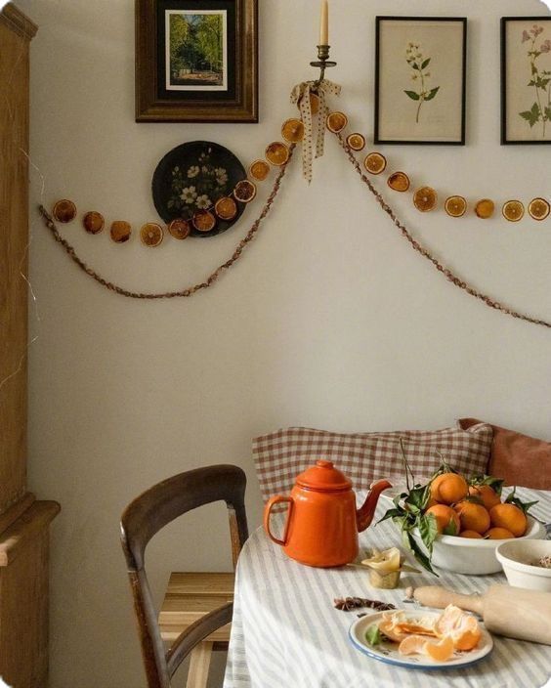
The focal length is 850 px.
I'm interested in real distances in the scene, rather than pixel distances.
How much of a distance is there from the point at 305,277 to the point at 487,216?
58 centimetres

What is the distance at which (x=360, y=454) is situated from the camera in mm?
2461

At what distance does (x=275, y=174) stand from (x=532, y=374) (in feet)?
3.28

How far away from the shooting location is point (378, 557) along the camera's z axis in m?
1.50

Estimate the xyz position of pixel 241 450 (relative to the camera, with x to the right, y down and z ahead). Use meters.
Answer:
(-0.10, 0.33, 2.60)

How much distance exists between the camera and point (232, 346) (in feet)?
8.52

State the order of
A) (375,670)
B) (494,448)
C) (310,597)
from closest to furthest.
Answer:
1. (375,670)
2. (310,597)
3. (494,448)

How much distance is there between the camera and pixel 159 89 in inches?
99.1

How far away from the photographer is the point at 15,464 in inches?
95.3

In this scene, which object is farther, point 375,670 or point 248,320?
point 248,320

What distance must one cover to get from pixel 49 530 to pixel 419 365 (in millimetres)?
1246

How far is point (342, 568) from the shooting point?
5.00 ft

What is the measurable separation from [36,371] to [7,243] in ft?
1.46

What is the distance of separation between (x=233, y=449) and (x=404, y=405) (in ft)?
1.78

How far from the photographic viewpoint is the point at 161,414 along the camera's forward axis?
2604 millimetres

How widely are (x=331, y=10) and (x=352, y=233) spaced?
2.18ft

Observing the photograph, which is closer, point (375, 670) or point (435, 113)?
point (375, 670)

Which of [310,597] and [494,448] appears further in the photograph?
[494,448]

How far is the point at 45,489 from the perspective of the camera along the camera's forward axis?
103 inches

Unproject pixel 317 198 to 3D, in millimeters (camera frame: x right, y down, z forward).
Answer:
(129, -440, 2568)

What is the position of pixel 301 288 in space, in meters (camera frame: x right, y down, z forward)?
(0.08, -0.17, 2.59)

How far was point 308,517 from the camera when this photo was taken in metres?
1.51

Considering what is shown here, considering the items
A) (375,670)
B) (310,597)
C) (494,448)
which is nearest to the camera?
(375,670)
